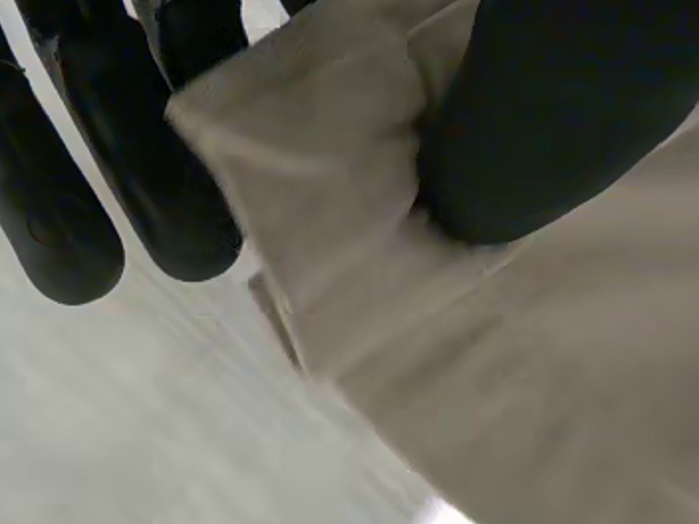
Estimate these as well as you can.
[request] I need the actual distance from the surface at x=237, y=411 to the surface at x=141, y=481, not the on-screen one.
A. 2.3in
B. 1.4in
C. 4.0in
D. 0.8in
[reply] C. 4.0in
[request] what depth is the surface at x=124, y=284 at
A. 48.6in
B. 26.2in
[reply] B. 26.2in
[request] Could you check if the surface at x=141, y=481 is closer to the camera than 50in?
A. No
B. Yes
[reply] B. Yes
[request] depth of the surface at x=110, y=374
A. 6.9in
B. 16.5in
C. 25.4in
D. 10.7in
[reply] C. 25.4in
[request] Camera-to-surface at x=189, y=388 range?
A. 11.4in
B. 17.3in
C. 26.3in
[reply] C. 26.3in
[request] I'm checking: the surface at x=237, y=411 further than 50in from the camera?
A. Yes
B. No
[reply] B. No
